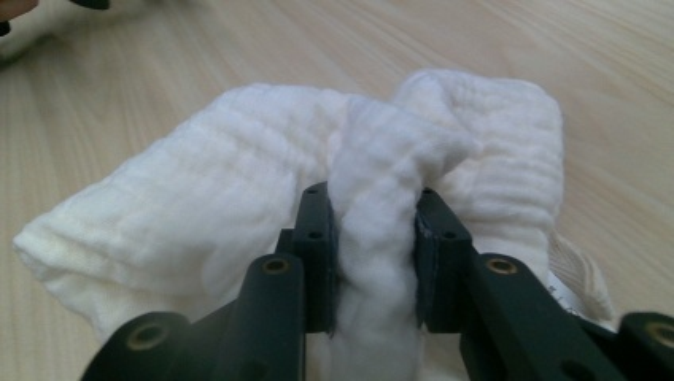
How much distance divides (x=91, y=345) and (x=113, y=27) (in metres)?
0.223

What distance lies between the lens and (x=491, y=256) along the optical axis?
2.76 inches

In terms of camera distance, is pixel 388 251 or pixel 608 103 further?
pixel 608 103

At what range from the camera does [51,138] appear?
19.7 centimetres

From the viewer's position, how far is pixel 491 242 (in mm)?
91

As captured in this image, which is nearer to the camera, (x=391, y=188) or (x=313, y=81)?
(x=391, y=188)

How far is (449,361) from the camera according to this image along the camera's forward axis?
3.20 inches

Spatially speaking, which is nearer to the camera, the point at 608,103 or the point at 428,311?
the point at 428,311

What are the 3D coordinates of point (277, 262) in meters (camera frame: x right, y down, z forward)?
(-0.012, 0.015, 0.070)

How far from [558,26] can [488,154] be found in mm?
101

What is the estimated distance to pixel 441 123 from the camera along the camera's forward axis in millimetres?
102

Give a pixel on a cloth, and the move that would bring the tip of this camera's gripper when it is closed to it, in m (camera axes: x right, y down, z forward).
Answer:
(239, 197), offset (-0.039, -0.004, -0.006)

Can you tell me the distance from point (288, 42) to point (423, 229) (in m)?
0.153

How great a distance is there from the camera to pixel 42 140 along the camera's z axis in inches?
7.83

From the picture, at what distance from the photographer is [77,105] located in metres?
0.209

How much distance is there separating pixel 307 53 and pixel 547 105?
0.394 feet

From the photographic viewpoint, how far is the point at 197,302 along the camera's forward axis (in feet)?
0.343

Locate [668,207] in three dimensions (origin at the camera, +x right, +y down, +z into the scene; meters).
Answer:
(0.104, 0.005, 0.107)
